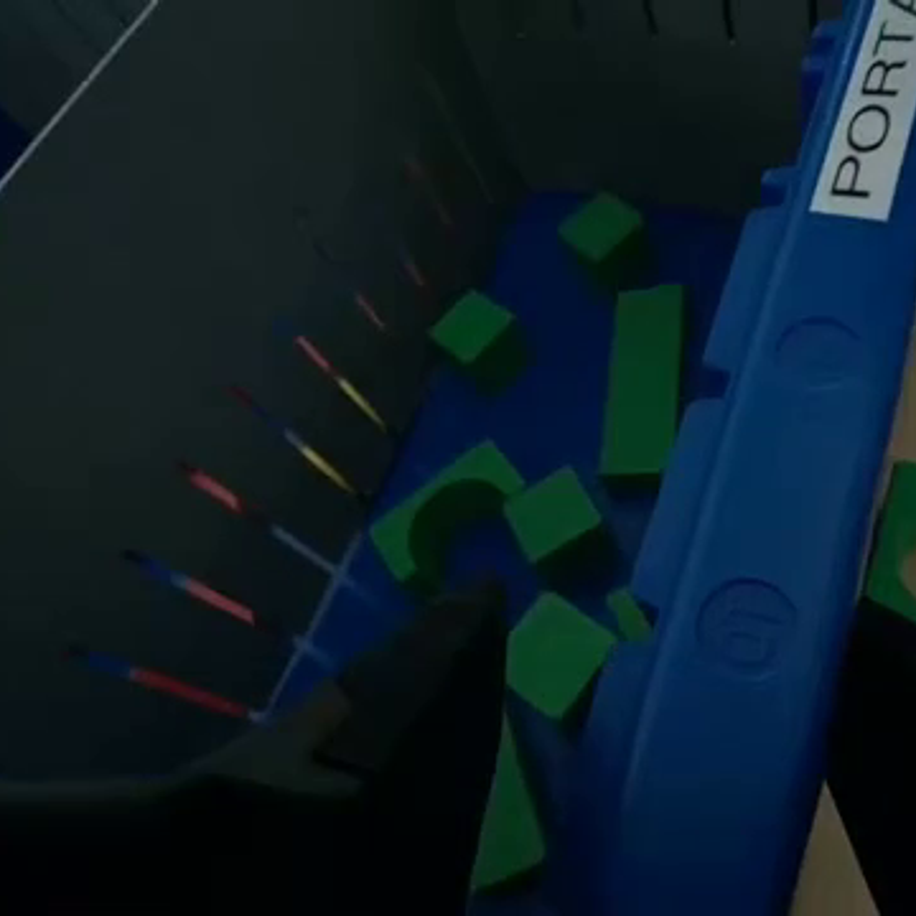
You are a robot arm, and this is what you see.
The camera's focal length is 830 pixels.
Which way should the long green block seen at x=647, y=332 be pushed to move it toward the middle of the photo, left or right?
left
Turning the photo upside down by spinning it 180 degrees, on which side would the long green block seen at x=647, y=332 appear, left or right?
left
